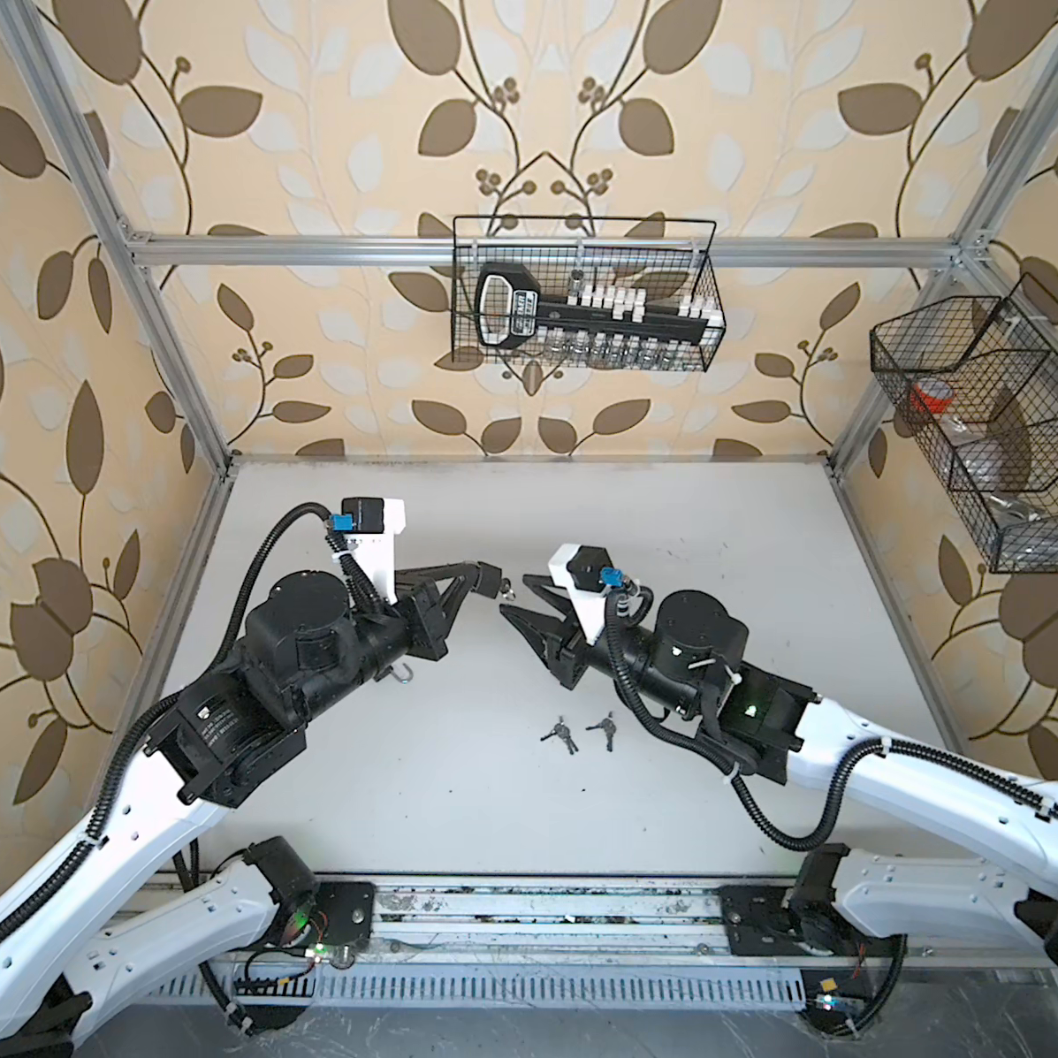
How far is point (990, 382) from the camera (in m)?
0.86
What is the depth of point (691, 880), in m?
0.78
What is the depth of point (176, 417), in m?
1.14
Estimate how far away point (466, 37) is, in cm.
76.0
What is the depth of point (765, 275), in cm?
98.0
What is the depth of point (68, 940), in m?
0.41
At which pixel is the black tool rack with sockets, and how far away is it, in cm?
(593, 324), 86.6 cm
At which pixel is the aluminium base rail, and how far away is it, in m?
(493, 921), 0.761 m
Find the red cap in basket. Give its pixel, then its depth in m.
(935, 393), 0.893 m
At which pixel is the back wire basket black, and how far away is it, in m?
(529, 293), 0.840 m
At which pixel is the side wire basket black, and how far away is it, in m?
(1054, 460), 0.743 m
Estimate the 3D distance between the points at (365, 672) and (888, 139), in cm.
92.4
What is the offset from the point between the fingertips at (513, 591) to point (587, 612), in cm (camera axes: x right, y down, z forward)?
6.6, 1.3, -6.3
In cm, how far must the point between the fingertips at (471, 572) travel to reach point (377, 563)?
11.2
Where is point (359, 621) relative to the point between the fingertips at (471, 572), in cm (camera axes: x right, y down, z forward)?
-8.6, 3.1, -11.3
